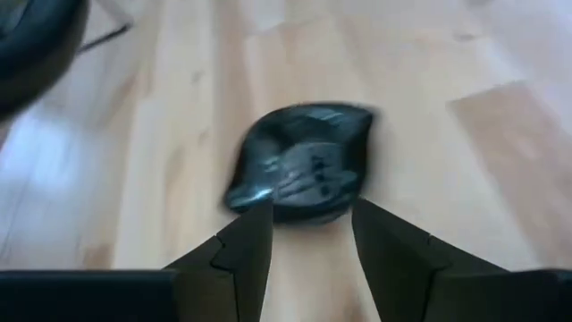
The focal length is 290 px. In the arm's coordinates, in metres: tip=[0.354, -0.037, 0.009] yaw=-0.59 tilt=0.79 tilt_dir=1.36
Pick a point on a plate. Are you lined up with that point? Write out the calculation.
Plate: pixel (299, 161)
Spot straight below the gripper: (349, 238)
Gap right in the image ≈ -0.022 m
Gap up in the image ≈ 0.044 m
Image right, in the arm's axes = (cos(yaw), sin(yaw)) = (cos(-0.59), sin(-0.59)) = (0.831, -0.556)
Image up, in the arm's axes = (-sin(yaw), cos(yaw)) = (0.556, 0.831)
Move = gap right × image right + gap up × image up = -0.022 × (0.831, -0.556) + 0.044 × (0.556, 0.831) = (0.006, 0.049) m
Goal = tip + move = (0.354, -0.037) + (0.006, 0.049) = (0.360, 0.012) m
Distance to move = √(0.006² + 0.049²) = 0.049 m
Lined up (within 0.02 m)? 0.049 ≥ 0.02, so no
